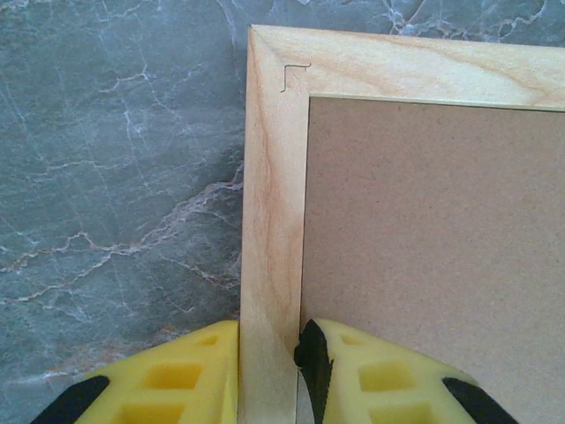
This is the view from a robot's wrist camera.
Measure the surface at (244, 58) to the surface at (135, 287), straight line.
Answer:
~71 mm
What's the range from the camera to the surface at (135, 287)?
Answer:
~98 mm
Does the surface at (244, 58) sit beyond the 55 mm mark from the camera? (yes/no)
Answer:
yes
Range to the surface at (370, 140)?
Answer:
~89 mm
The surface at (121, 206) is how far from the camera?
Answer:
~95 mm
